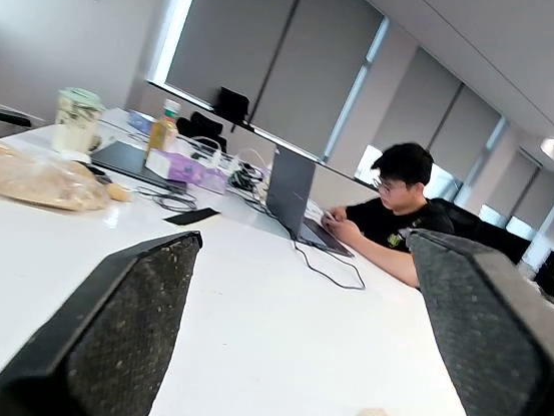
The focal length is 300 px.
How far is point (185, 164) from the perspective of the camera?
88.4 centimetres

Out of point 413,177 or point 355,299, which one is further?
point 413,177

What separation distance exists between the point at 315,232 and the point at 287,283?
500mm

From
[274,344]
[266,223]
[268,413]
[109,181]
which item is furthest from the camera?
[266,223]

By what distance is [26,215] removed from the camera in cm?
45.3

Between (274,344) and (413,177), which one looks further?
(413,177)

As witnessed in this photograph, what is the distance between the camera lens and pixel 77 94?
73.4cm

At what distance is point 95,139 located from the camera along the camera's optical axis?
33.59 inches

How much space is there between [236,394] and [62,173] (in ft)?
1.520

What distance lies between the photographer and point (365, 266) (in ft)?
3.236

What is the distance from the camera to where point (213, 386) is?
302 mm

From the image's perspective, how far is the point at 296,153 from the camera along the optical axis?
0.955 meters

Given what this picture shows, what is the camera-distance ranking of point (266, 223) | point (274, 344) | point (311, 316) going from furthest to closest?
point (266, 223)
point (311, 316)
point (274, 344)

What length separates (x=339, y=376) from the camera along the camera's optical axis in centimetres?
39.6

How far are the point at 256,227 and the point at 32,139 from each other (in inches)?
22.18

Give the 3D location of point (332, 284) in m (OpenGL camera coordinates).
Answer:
(0.130, -0.180, -0.700)

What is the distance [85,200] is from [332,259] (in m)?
0.629

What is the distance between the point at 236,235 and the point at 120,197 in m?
0.255

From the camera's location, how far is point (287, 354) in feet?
1.293

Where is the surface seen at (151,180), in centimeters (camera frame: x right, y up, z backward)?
(-32.2, 6.9, -81.5)

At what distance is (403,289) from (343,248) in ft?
0.763

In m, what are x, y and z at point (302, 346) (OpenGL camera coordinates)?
(0.036, -0.197, -0.425)

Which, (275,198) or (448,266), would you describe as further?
(275,198)
